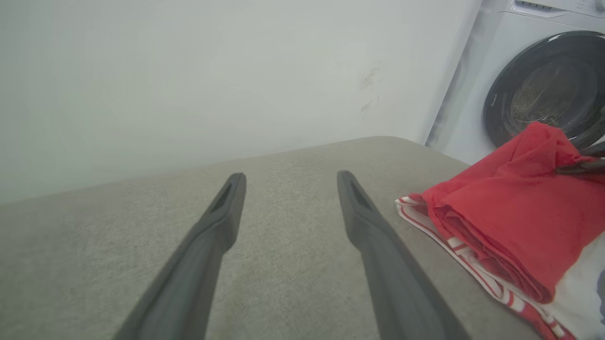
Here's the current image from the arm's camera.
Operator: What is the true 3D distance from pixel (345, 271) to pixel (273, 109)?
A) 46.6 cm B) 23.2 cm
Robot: A)
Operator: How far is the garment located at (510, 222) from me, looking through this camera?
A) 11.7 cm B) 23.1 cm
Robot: B)
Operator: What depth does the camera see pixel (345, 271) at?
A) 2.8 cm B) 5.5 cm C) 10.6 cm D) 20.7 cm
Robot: D)
